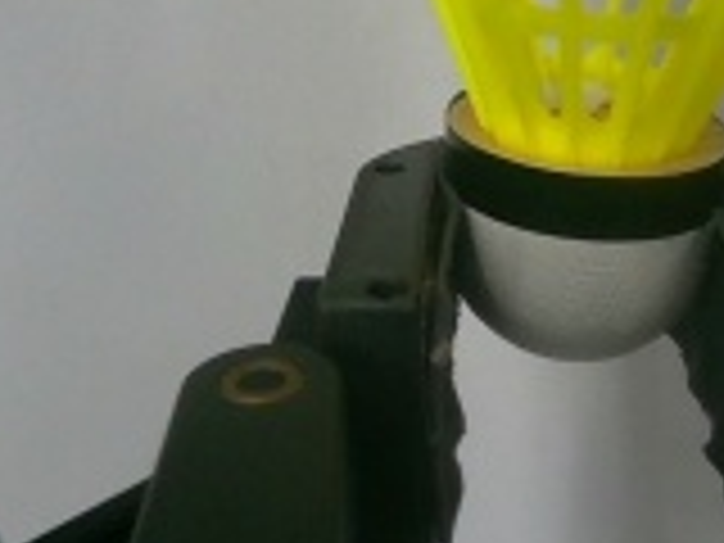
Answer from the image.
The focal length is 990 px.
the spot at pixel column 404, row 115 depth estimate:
19.5 cm.
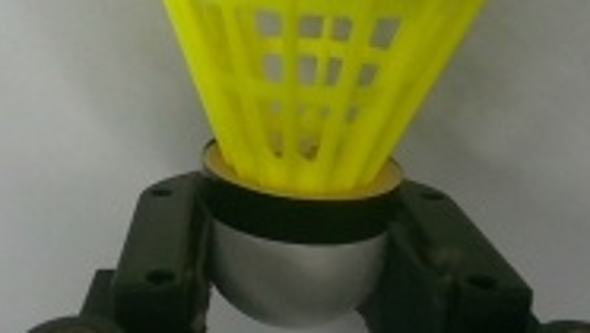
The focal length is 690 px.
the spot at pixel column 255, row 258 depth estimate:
8.3 cm.
